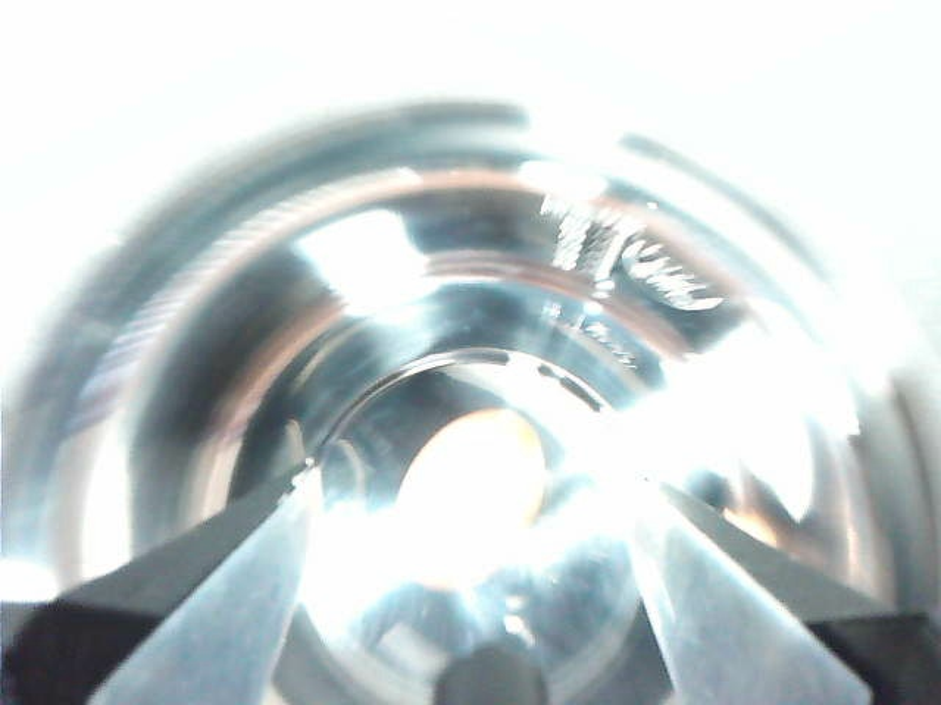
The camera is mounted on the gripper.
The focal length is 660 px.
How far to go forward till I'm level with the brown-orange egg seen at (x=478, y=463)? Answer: Approximately 0.116 metres.
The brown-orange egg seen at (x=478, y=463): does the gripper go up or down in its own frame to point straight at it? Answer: Down.
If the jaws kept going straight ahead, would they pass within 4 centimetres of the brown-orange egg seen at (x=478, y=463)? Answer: No.
